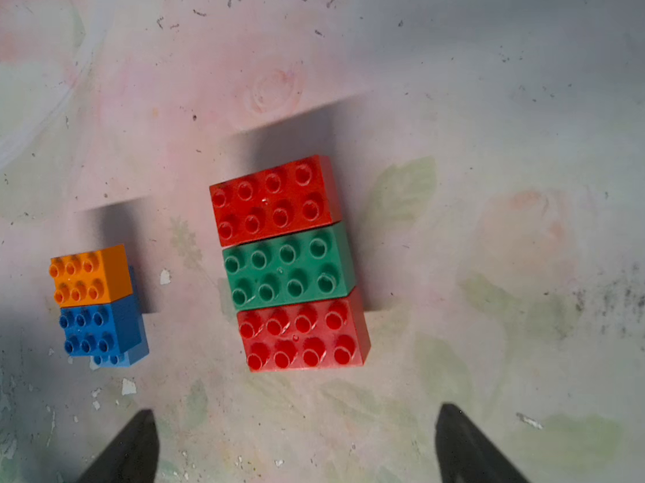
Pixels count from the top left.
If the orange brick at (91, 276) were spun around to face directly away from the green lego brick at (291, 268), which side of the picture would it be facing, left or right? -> left
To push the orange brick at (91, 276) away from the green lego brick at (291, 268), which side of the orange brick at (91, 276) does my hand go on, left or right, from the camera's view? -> right
